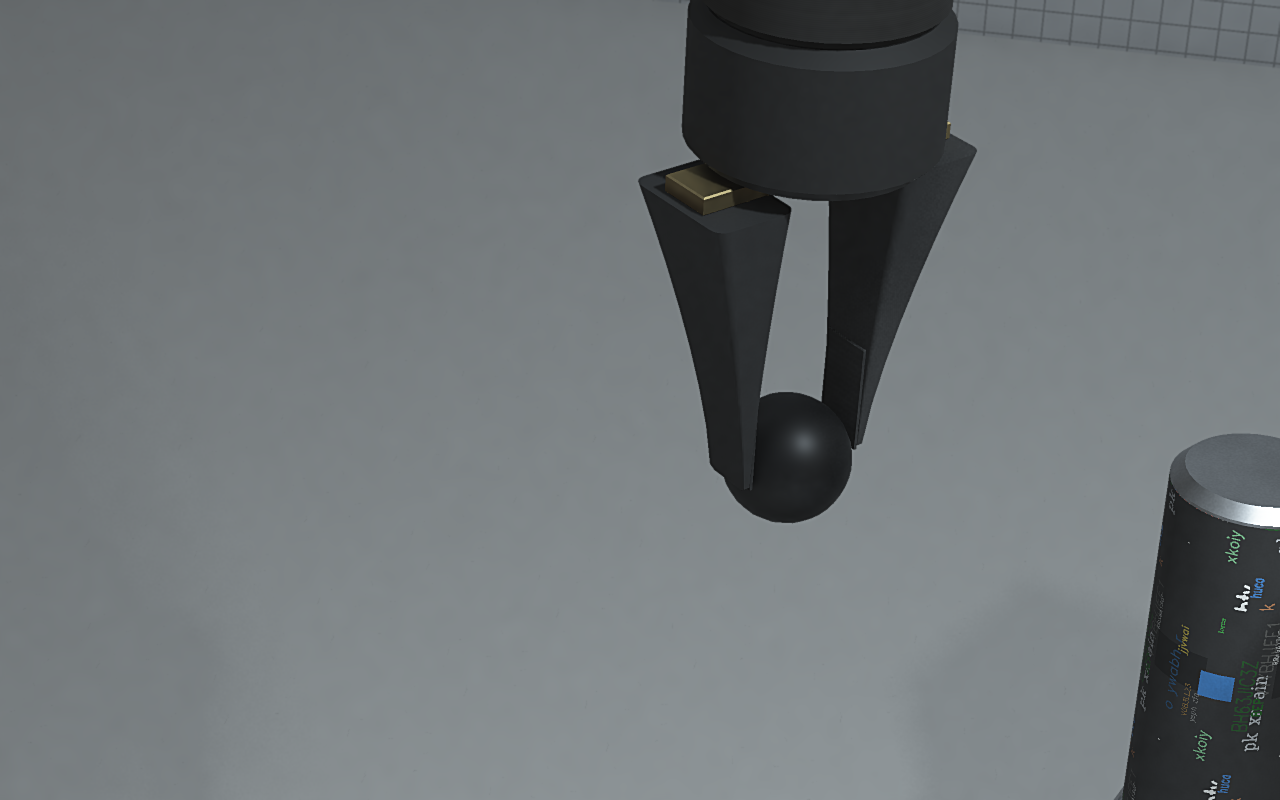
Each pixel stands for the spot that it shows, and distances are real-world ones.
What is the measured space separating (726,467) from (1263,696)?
0.593 ft

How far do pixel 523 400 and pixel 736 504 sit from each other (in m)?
0.333

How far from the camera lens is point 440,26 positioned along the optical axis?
4028mm

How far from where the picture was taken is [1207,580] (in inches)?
29.71

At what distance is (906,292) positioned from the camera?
0.789 metres

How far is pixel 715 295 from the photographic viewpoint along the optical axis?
741mm

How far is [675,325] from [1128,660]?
84.2 centimetres

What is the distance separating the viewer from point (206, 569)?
2.598m

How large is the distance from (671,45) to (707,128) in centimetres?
328.8

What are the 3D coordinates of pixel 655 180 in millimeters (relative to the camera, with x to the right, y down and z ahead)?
(5, -65, 744)

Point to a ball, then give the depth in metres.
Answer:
(796, 459), 0.791 metres

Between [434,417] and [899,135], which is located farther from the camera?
[434,417]

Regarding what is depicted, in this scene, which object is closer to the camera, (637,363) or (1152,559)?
(1152,559)

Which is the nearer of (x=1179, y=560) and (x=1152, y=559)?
(x=1179, y=560)

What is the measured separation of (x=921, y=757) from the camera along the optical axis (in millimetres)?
2343

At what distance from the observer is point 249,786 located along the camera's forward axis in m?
2.280

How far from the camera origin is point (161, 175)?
3482mm

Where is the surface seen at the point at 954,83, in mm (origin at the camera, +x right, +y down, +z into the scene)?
(487, -490, 3862)
